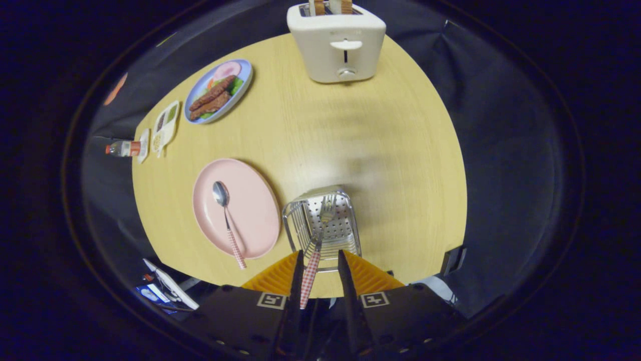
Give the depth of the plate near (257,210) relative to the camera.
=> I'd say 26.6 centimeters.
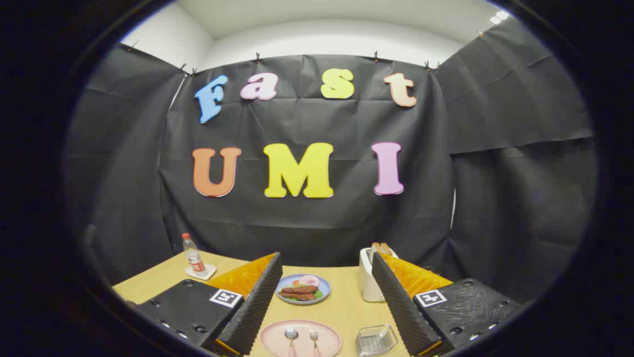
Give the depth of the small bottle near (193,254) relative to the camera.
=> I'd say 50.8 centimeters.
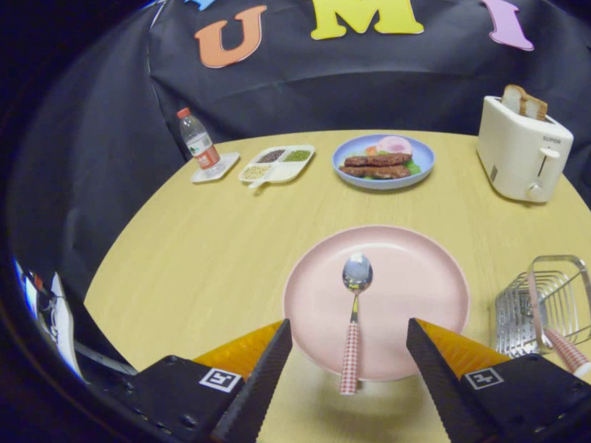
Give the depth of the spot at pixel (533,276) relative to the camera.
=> I'd say 9.6 centimeters.
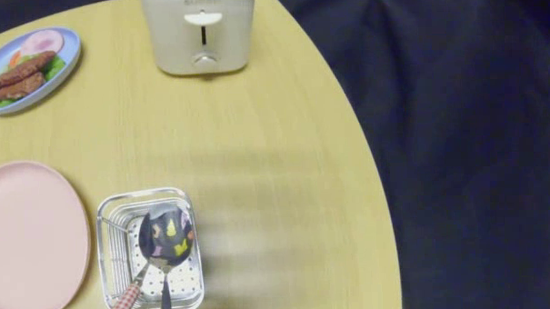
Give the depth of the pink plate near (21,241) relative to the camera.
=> I'd say 22.3 centimeters.
